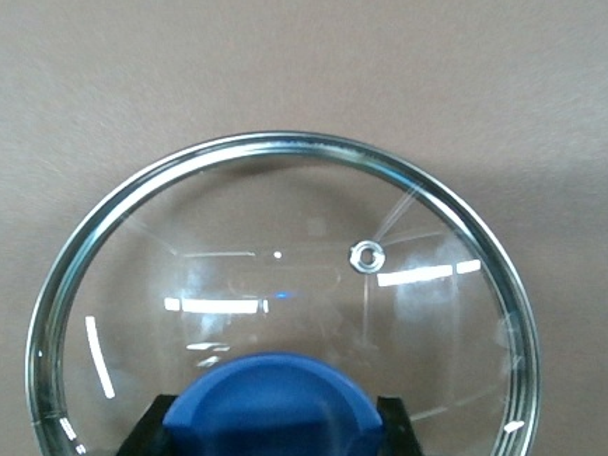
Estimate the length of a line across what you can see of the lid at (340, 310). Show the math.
Real size: about 15.8 cm
Opposite edges: (41, 296), (531, 319)
Apparent size = sqrt((531 - 41)^2 + (319 - 296)^2) = 491 px
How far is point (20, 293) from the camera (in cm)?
21.2
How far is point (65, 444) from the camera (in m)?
0.182
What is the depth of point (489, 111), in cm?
21.6
